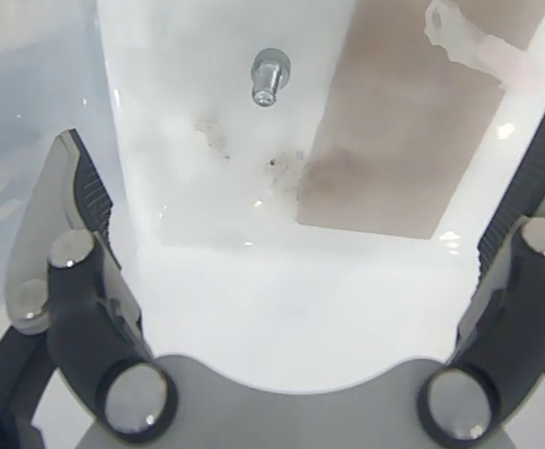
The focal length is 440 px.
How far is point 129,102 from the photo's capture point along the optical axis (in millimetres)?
153

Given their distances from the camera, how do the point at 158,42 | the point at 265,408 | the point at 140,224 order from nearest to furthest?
the point at 265,408
the point at 158,42
the point at 140,224

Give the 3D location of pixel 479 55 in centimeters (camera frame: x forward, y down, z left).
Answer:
(13.3, -5.4, -7.0)

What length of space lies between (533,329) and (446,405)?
0.023 m

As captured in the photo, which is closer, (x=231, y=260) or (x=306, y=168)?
(x=306, y=168)

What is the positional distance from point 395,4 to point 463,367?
10.1 cm

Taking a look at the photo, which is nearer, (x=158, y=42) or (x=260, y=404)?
(x=260, y=404)

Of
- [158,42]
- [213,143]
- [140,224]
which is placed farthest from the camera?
[140,224]

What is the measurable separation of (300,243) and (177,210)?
58mm

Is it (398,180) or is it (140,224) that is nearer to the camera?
(398,180)

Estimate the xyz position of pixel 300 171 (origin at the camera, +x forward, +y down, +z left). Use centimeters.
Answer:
(17.5, -2.1, -1.3)

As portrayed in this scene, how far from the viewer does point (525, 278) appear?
0.253 ft

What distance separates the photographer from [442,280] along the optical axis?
0.749ft

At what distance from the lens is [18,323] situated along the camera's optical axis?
89 mm

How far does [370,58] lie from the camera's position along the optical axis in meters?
0.136

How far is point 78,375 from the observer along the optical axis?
75 mm

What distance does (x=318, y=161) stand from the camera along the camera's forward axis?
0.560 ft

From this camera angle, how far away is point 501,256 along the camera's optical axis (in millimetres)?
83

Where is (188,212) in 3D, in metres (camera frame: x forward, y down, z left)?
(0.196, -0.005, 0.035)

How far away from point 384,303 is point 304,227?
0.245ft

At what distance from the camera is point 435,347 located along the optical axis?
0.910 ft

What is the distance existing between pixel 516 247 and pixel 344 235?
12.4 centimetres

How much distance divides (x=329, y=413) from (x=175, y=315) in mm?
204
